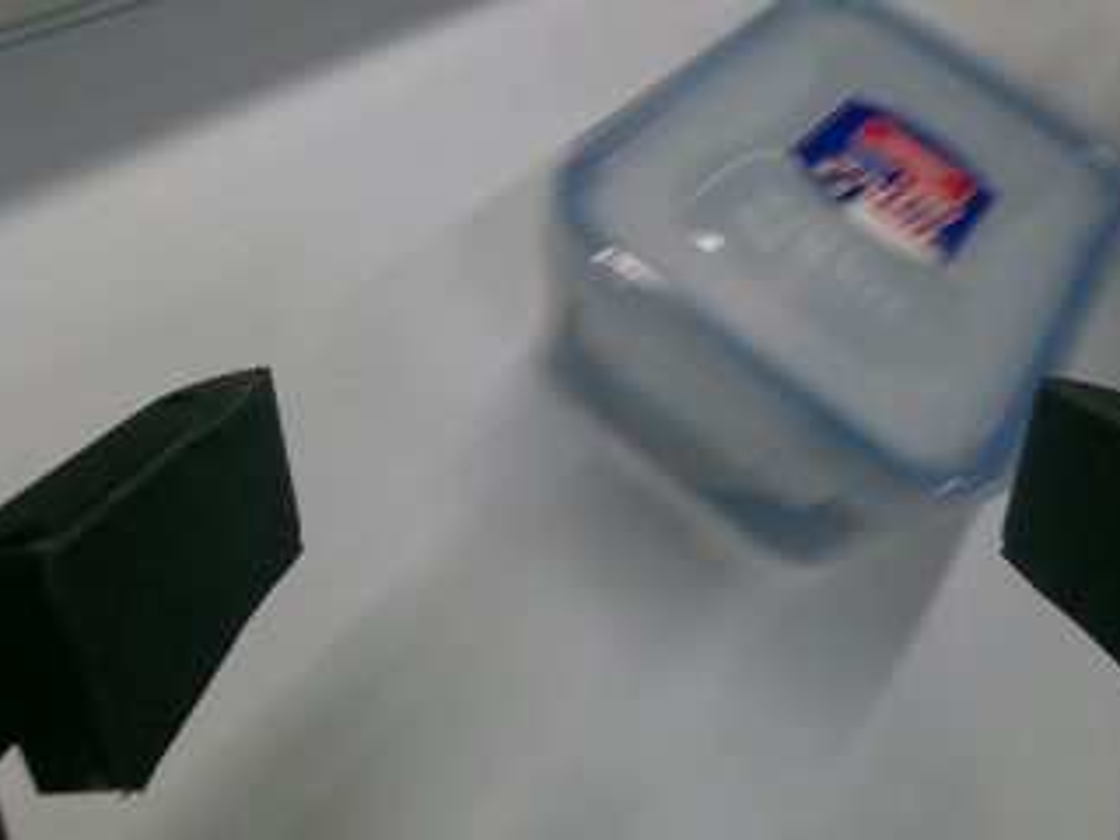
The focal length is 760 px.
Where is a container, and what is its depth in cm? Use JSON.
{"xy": [838, 218], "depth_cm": 14.1}
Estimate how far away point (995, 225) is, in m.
0.152
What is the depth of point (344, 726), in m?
0.125
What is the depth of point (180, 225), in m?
0.167
